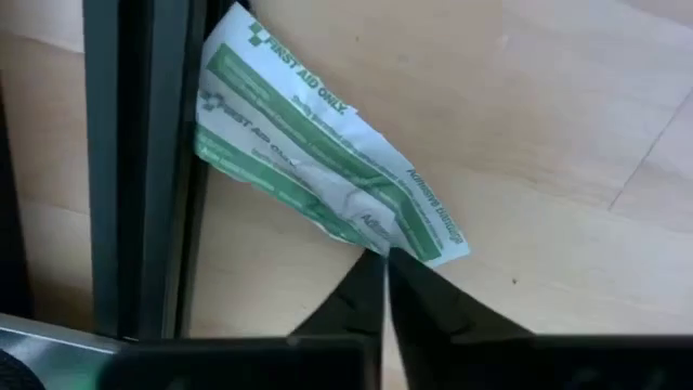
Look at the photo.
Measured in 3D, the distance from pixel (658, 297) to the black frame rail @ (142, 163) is 162 mm.
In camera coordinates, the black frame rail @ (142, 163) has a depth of 86 mm.
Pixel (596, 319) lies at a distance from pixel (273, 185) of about 117 mm.
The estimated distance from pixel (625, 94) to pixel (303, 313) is 113 mm.
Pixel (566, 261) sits 109 mm from the camera.
